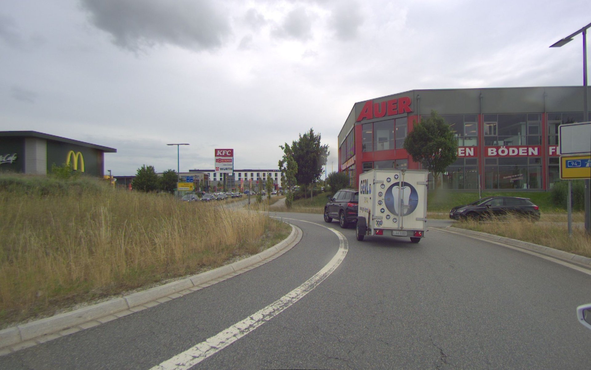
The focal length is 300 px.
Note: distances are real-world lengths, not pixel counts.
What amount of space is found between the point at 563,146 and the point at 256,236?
9605 millimetres

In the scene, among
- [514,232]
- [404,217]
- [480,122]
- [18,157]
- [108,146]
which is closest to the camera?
[404,217]

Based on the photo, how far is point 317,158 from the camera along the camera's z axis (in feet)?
112

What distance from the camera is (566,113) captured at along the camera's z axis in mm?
37161

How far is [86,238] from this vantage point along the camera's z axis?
20.8 ft

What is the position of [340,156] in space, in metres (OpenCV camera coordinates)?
(7.61, -5.25, 54.38)

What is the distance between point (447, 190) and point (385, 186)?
85.4 ft

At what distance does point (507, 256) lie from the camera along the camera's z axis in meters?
7.03

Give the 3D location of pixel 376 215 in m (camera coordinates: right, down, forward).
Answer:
(2.07, 0.71, 7.96)

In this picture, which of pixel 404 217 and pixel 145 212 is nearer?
pixel 404 217

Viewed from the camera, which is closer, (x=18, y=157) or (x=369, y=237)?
(x=369, y=237)

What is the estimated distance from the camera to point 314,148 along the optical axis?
34600 mm

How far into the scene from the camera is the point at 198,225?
30.0 feet

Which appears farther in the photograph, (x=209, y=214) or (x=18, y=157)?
(x=18, y=157)

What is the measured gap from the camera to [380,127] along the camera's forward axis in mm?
41460

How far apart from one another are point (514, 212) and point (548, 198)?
18.8m

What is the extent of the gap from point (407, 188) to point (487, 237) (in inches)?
178

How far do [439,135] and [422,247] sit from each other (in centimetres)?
2126

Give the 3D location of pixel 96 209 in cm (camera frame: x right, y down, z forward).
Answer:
(-557, 59, 839)

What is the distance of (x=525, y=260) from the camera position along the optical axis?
667cm

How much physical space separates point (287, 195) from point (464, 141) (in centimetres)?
2060

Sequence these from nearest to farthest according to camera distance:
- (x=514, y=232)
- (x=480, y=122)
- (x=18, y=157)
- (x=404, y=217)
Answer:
(x=404, y=217)
(x=514, y=232)
(x=480, y=122)
(x=18, y=157)

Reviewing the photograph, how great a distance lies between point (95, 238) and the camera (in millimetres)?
6385
